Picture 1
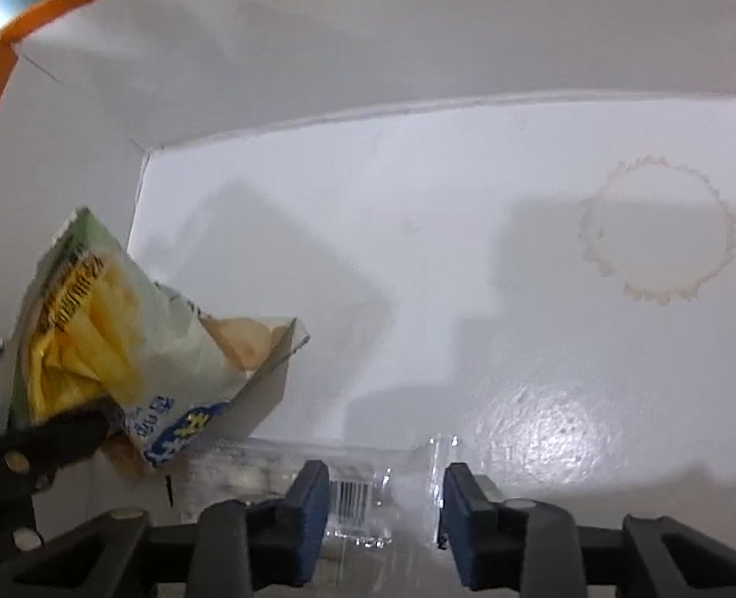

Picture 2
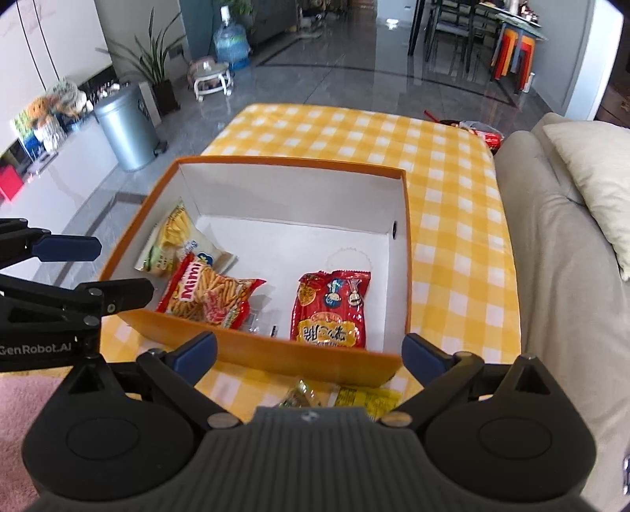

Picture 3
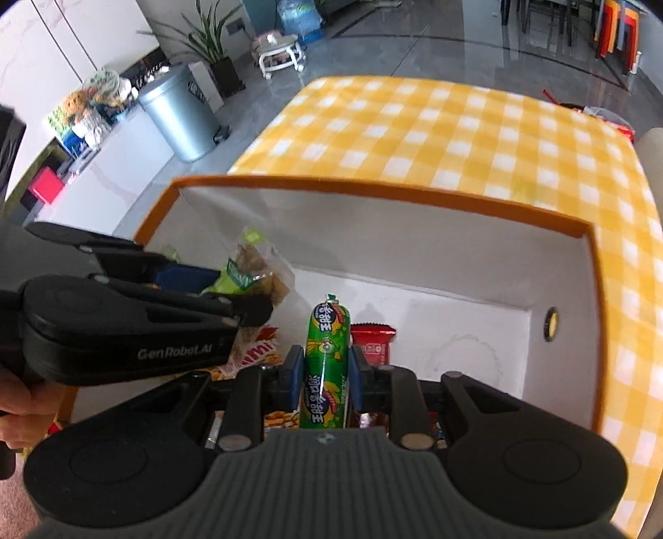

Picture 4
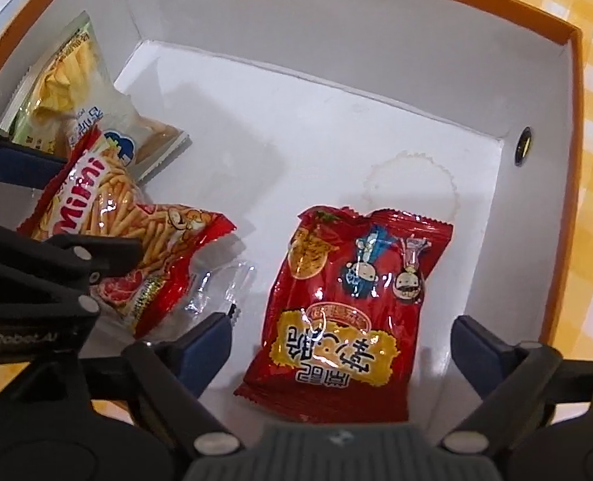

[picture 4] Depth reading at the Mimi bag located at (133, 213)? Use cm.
19.2 cm
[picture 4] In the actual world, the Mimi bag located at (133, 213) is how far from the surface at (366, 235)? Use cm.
11.5 cm
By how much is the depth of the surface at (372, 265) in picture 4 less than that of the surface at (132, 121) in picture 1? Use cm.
3.6 cm
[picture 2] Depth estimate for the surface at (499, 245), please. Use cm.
37.6 cm
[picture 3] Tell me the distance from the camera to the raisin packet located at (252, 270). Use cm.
17.5 cm
